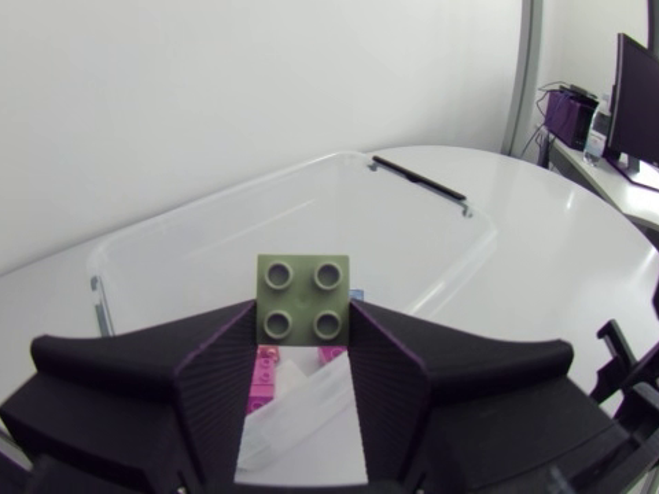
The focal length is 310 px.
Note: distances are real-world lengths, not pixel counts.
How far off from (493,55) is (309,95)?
2.742 ft

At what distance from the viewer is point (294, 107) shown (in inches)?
23.64

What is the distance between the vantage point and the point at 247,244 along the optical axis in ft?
0.936

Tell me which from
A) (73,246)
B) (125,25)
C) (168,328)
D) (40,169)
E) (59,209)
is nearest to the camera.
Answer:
(168,328)

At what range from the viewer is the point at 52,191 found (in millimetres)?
388

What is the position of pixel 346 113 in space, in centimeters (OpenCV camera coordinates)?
(4.5, -31.3, 68.4)

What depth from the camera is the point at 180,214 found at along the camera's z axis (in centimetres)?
23.2

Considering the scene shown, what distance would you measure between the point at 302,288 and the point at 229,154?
55.1cm

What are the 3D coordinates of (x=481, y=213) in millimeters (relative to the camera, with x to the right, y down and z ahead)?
(125, -25, 234)

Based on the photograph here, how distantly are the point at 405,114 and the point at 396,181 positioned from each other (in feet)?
1.995

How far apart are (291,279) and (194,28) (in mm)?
524

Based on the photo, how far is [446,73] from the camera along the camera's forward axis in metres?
0.804

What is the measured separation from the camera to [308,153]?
2.257ft

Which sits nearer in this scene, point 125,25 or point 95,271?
point 95,271

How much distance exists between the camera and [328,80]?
60.8cm

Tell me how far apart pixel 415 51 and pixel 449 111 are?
28.4 cm

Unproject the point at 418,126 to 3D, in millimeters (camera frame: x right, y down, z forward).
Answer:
(271, -353, 857)

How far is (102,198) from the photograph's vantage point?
1.513 feet

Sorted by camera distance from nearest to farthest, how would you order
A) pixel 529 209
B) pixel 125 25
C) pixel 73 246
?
pixel 125 25
pixel 73 246
pixel 529 209

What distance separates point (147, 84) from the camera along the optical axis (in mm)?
404

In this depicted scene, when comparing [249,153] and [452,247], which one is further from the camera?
[249,153]

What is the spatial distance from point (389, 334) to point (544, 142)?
1.483 metres

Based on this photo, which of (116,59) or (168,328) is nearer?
(168,328)
